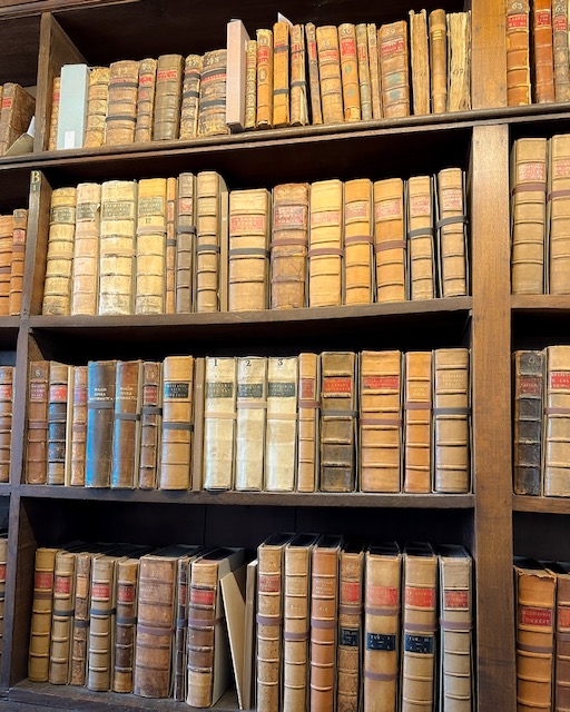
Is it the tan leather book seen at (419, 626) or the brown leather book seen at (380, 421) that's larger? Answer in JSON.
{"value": "tan leather book"}

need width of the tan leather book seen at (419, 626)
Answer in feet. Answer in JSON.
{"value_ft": 0.2}

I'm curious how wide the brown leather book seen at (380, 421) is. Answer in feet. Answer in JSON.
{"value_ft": 0.3}

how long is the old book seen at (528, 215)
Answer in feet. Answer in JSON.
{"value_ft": 1.2}

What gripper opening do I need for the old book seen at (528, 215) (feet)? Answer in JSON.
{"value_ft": 0.3}

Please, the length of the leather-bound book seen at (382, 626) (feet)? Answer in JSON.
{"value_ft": 1.3}

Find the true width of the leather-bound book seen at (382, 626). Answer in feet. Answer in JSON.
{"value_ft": 0.3}

